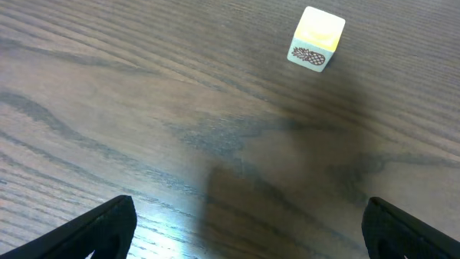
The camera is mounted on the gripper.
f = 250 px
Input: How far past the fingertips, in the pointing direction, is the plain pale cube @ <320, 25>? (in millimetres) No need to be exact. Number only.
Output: 111
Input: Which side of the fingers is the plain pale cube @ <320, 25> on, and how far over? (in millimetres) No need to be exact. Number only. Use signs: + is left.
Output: -51
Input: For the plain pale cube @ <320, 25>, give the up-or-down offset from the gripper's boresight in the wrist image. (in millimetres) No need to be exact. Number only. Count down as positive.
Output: -56
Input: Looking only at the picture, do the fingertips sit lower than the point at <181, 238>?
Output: no
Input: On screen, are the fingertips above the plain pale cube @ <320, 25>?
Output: no
